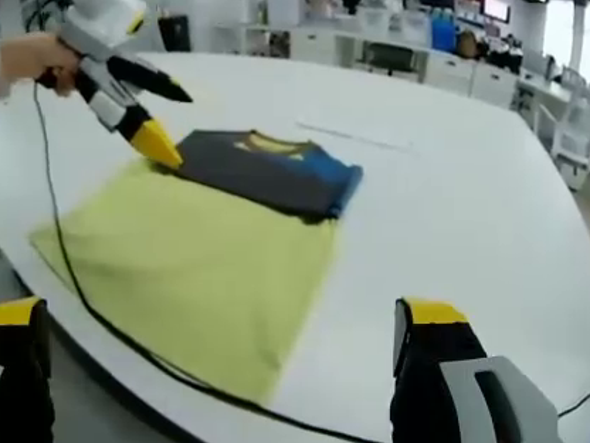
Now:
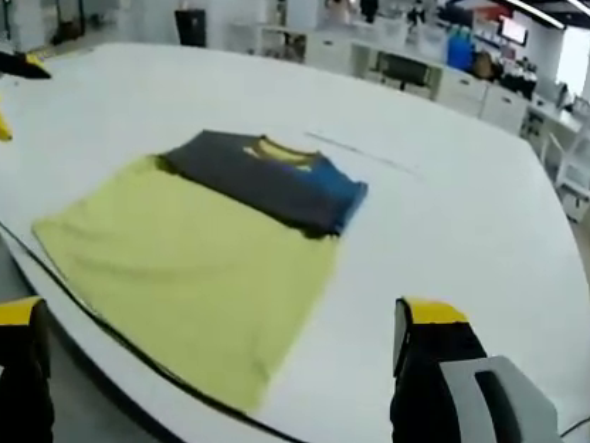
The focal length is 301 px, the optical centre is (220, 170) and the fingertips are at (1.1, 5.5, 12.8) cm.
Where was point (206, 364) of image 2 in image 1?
[213, 356]
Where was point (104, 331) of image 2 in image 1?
[108, 333]
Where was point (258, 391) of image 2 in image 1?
[269, 380]
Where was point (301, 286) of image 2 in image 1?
[303, 271]
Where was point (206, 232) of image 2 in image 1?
[203, 227]
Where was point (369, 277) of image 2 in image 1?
[371, 257]
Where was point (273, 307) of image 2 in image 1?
[276, 294]
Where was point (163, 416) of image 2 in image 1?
[173, 413]
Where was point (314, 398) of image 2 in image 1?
[327, 382]
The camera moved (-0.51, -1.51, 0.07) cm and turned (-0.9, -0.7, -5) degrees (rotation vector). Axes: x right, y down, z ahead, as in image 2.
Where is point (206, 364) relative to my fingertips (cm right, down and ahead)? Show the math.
Match in image 1: (213, 356)
Lens distortion: too large to triangulate
Depth ≈ 23.6 cm
Right of the camera ≈ -1.3 cm
Down from the camera ≈ 17.8 cm
From the fingertips = (right, down, depth) − fingertips = (-1.3, 17.8, 23.6) − (1.1, 5.5, 12.8) = (-2.4, 12.3, 10.8) cm
If I closed now, would that point be between the fingertips? no
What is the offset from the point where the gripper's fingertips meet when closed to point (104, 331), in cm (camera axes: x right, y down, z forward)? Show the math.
Match in image 1: (108, 333)
Lens distortion: too large to triangulate
Depth ≈ 26.0 cm
Right of the camera ≈ -11.9 cm
Down from the camera ≈ 16.5 cm
From the fingertips = (right, down, depth) − fingertips = (-11.9, 16.5, 26.0) − (1.1, 5.5, 12.8) = (-13.0, 11.0, 13.2) cm
If I closed now, would that point be between the fingertips? no
